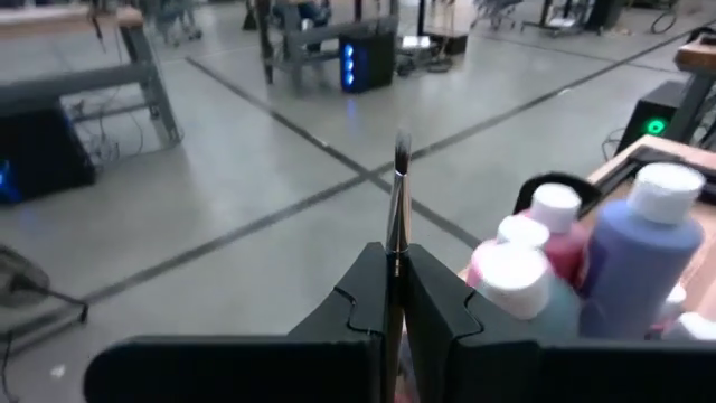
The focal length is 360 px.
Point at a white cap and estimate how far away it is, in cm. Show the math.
Position in the image: (667, 184)
Opposite edges: (650, 219), (678, 164)
Size in the image = √((678 - 650)² + (219 - 164)²) = 62 px
Actual size ≈ 3.4 cm
Distance = focal length · actual size / size in the image = 360 · 3.4 / 62 = 19.7 cm
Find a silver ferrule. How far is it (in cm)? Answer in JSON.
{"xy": [398, 214], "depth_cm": 10.0}
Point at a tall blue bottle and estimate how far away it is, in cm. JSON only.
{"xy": [647, 235], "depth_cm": 19.6}
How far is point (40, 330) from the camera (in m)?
1.307
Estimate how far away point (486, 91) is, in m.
3.340
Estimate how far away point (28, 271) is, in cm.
114.3
